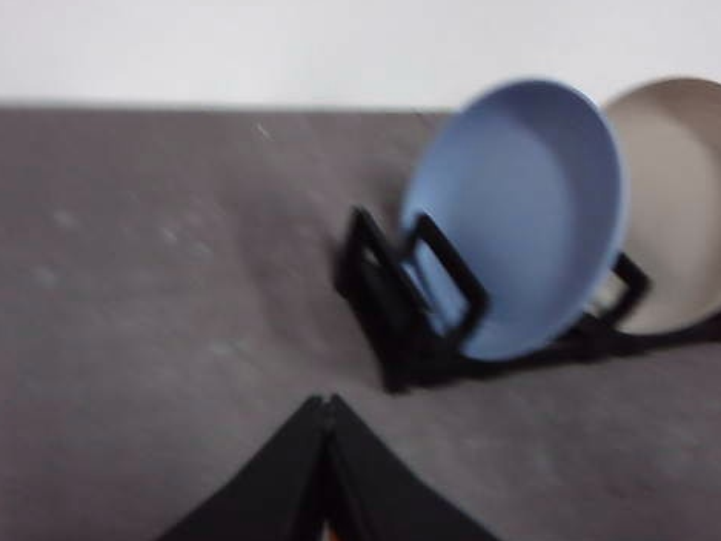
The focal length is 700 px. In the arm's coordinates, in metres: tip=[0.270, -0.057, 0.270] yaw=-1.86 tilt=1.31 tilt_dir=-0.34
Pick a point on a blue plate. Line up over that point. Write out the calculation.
Blue plate: pixel (518, 180)
Going straight down, the gripper lands: below the image
Offset right in the image ≈ 0.166 m
Offset up in the image ≈ 0.378 m
Image right, in the arm's axes = (cos(yaw), sin(yaw)) = (cos(-1.86), sin(-1.86)) = (-0.285, -0.958)
Image up, in the arm's axes = (-sin(yaw), cos(yaw)) = (0.958, -0.285)
Move = offset right × image right + offset up × image up = 0.166 × (-0.285, -0.958) + 0.378 × (0.958, -0.285) = (0.315, -0.267) m
Target = tip + move = (0.270, -0.057) + (0.315, -0.267) = (0.585, -0.324) m
Distance to move = √(0.315² + (-0.267)²) = 0.413 m
Already lined up (within 0.02 m)? 0.413 ≥ 0.02, so no
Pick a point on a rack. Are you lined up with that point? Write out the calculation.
Rack: pixel (415, 357)
Going straight down, the gripper lands: below the image
Offset right in the image ≈ 0.098 m
Offset up in the image ≈ 0.268 m
Image right, in the arm's axes = (cos(yaw), sin(yaw)) = (cos(-1.86), sin(-1.86)) = (-0.285, -0.958)
Image up, in the arm's axes = (-sin(yaw), cos(yaw)) = (0.958, -0.285)
Move = offset right × image right + offset up × image up = 0.098 × (-0.285, -0.958) + 0.268 × (0.958, -0.285) = (0.229, -0.170) m
Target = tip + move = (0.270, -0.057) + (0.229, -0.170) = (0.499, -0.227) m
Distance to move = √(0.229² + (-0.170)²) = 0.285 m
Lined up (within 0.02 m)? 0.285 ≥ 0.02, so no
